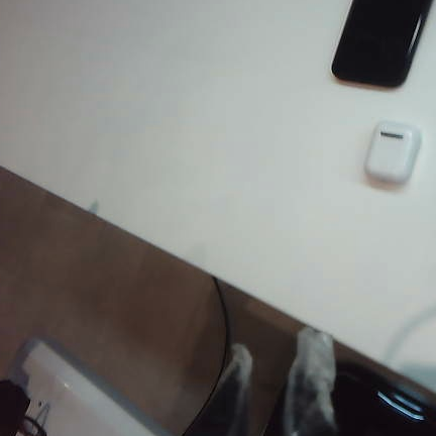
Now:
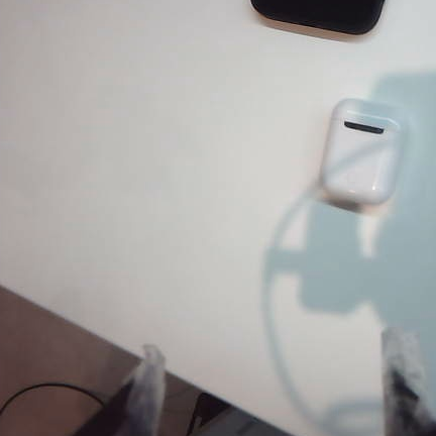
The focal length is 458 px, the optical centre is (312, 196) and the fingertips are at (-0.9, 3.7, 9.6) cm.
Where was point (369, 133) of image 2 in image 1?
[394, 138]
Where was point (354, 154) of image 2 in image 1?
[385, 150]
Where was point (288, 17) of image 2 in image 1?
[352, 78]
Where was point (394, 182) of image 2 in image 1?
[409, 169]
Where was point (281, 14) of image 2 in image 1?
[348, 76]
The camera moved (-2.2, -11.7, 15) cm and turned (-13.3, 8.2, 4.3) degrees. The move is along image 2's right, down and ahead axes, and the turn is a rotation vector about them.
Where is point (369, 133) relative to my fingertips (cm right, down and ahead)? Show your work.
Match in image 1: (394, 138)
Lens distortion: small
Without the rotation = (394, 138) rotated by (13.3, -8.2, -4.3) degrees = (321, 22)
Parallax in y = 22 − 133 = -111 px
Pixels from centre = 22 − 196 = -174 px
Depth = (focal length × move down − pixels from centre × move ahead) ÷ parallax = (458 × (-11.7) − (-174) × 15) ÷ (-111) = (-5358.6 − (-2610)) ÷ (-111) = -2748.6 ÷ (-111) = 24.8 cm
Right of the camera = (x − centre x) × depth ÷ focal length = (369 − 312) × 24.8 ÷ 458 = 3.1 cm
Down from the camera = (y − centre y) × depth ÷ focal length = (133 − 196) × 24.8 ÷ 458 = -3.4 cm
From the fingertips = (right, down, depth) − fingertips = (3.1, -3.4, 24.8) − (-0.9, 3.7, 9.6) = (4.0, -7.1, 15.2) cm
Would closing now pinch that exact spot? no
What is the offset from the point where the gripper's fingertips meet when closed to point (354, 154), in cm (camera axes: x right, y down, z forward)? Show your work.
Match in image 1: (385, 150)
Lens distortion: small
Without the rotation = (385, 150) rotated by (13.3, -8.2, -4.3) degrees = (313, 36)
Parallax in y = 36 − 154 = -118 px
Pixels from centre = 36 − 196 = -160 px
Depth = (focal length × move down − pixels from centre × move ahead) ÷ parallax = (458 × (-11.7) − (-160) × 15) ÷ (-118) = (-5358.6 − (-2400)) ÷ (-118) = -2958.6 ÷ (-118) = 25.1 cm
Right of the camera = (x − centre x) × depth ÷ focal length = (354 − 312) × 25.1 ÷ 458 = 2.3 cm
Down from the camera = (y − centre y) × depth ÷ focal length = (154 − 196) × 25.1 ÷ 458 = -2.3 cm
From the fingertips = (right, down, depth) − fingertips = (2.3, -2.3, 25.1) − (-0.9, 3.7, 9.6) = (3.2, -6.0, 15.5) cm
Would closing now pinch that exact spot? no
